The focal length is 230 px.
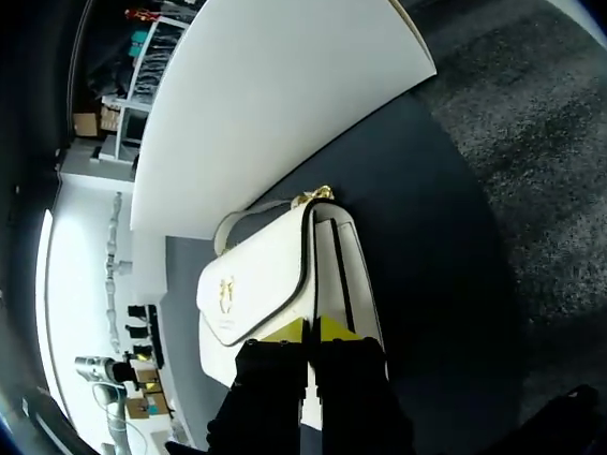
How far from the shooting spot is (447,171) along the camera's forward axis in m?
0.113

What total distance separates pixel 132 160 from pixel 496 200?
13.206 ft

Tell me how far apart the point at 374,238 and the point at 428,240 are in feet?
0.122

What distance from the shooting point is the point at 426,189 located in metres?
0.123

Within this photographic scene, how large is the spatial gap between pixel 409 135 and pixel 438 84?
4.9 centimetres

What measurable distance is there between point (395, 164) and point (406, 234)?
0.159 ft

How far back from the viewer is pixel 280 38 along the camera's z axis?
0.094 metres

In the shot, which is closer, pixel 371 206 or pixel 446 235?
pixel 446 235

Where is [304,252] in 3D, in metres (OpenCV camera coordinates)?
(0.000, 0.015, 0.139)

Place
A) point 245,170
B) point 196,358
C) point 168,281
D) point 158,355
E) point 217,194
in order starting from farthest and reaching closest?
1. point 158,355
2. point 168,281
3. point 196,358
4. point 217,194
5. point 245,170

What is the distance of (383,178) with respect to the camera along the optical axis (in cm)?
14.7

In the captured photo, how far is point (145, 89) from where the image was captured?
5.730 ft

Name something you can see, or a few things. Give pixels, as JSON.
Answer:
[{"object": "bag", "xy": [267, 277]}]

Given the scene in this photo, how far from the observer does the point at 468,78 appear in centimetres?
9.8

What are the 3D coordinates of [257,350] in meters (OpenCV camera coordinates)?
(-0.019, 0.050, 0.082)

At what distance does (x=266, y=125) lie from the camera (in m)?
0.163

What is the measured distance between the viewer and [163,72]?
5.412 feet

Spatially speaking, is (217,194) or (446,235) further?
(217,194)
